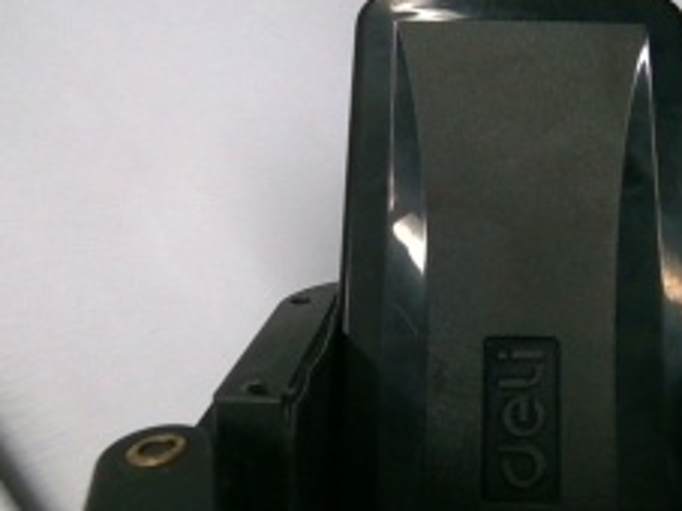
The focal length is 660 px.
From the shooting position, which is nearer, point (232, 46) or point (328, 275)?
point (328, 275)

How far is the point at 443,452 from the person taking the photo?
7.2 centimetres

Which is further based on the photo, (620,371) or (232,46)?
(232,46)

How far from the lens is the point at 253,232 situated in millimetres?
161

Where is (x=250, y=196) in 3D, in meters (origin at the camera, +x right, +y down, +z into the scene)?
(-0.021, -0.014, 0.165)

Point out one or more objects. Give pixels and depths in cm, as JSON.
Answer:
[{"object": "eraser", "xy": [515, 193], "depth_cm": 7.8}]

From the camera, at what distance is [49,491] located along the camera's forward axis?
0.149m

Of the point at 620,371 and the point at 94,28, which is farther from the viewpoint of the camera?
the point at 94,28

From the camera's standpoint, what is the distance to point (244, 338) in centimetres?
15.3

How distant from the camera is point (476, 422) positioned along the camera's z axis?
7.2 centimetres

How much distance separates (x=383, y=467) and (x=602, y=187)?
0.139 ft

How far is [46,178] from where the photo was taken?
177mm

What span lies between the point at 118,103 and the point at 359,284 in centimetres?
12.4

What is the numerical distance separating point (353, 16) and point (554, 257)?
0.121m

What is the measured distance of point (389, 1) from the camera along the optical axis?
3.43 inches

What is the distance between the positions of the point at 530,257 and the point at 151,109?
129mm

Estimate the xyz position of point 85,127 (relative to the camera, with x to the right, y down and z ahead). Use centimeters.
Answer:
(-6.4, -3.2, 18.0)

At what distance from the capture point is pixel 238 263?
0.523 feet
